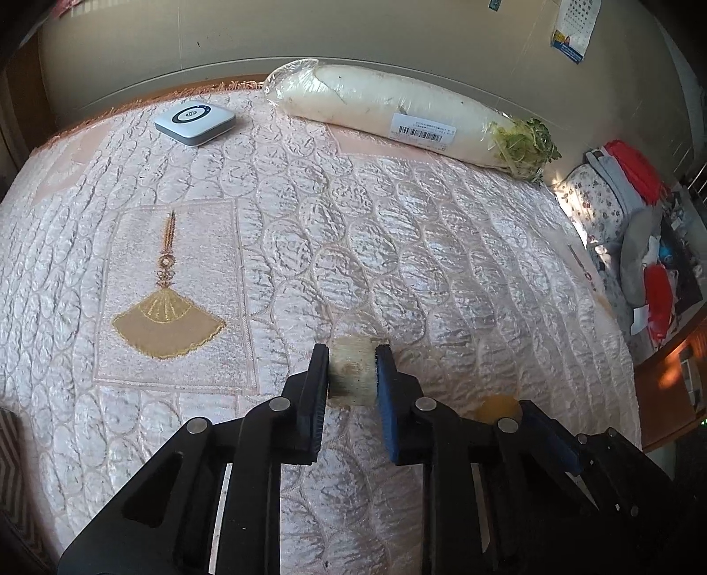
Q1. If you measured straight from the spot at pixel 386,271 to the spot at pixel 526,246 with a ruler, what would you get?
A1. 14.4 cm

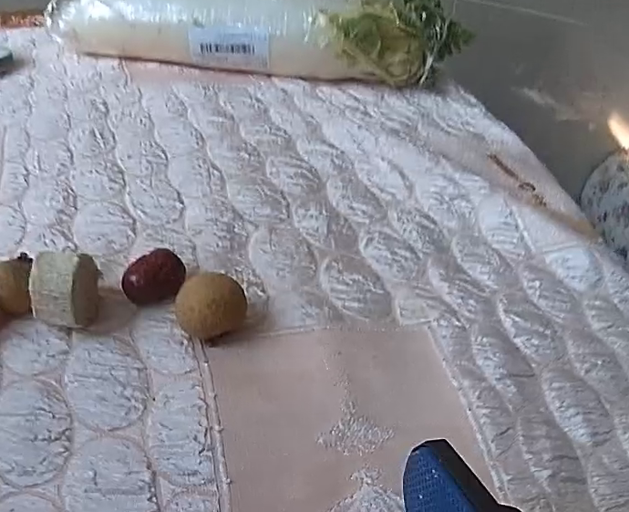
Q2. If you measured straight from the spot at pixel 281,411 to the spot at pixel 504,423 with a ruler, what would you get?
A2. 9.2 cm

